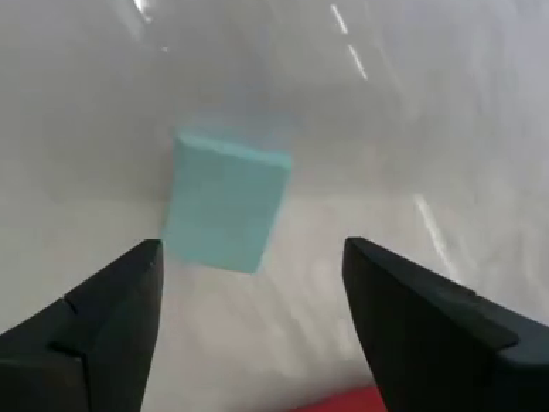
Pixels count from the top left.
Point to the mint-teal block, then give the depth in centimetres.

column 224, row 200, 13 cm

